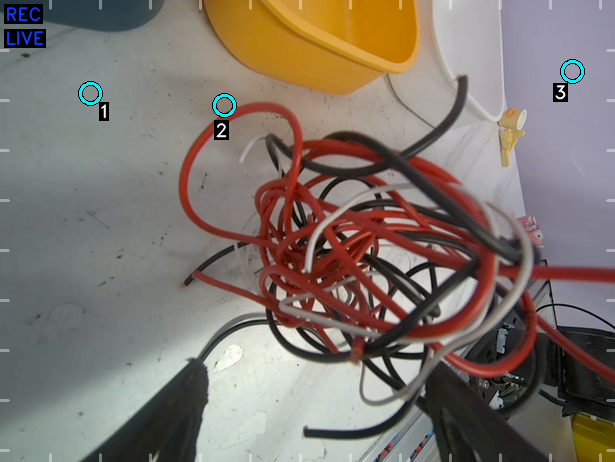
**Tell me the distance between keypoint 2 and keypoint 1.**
2.7 in

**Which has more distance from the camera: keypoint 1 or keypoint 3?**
keypoint 3

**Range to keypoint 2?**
7.0 in

